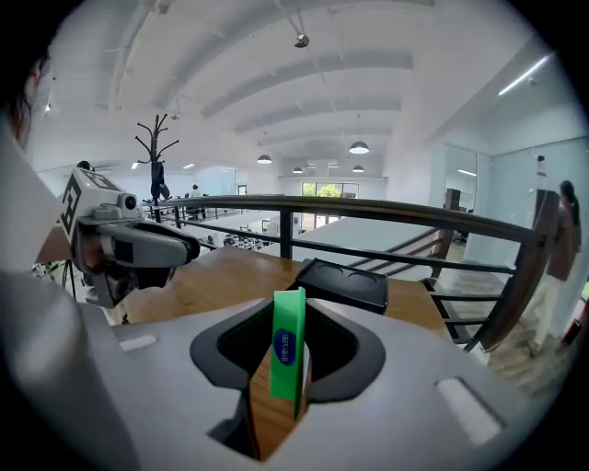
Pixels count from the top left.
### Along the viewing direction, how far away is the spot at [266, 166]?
I'd say 222.3in.

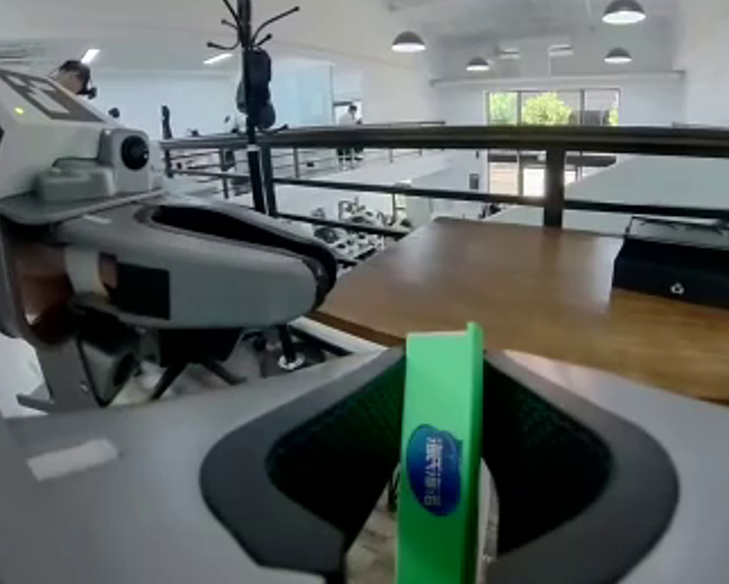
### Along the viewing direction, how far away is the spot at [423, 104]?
I'd say 216.5in.

